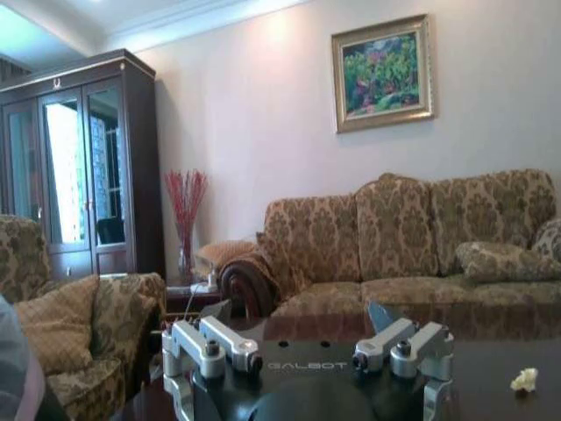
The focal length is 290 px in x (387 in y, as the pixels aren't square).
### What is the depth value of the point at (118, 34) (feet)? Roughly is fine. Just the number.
10

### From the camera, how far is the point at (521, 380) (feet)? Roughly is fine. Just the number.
2

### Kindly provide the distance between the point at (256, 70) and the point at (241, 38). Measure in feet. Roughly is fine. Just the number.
1

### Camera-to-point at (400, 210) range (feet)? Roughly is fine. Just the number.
7

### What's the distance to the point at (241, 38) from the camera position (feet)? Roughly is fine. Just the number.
9

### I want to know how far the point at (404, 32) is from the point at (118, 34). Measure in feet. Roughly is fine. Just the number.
10

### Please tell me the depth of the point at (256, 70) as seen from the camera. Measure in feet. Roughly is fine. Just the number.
9

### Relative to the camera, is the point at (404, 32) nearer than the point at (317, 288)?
no

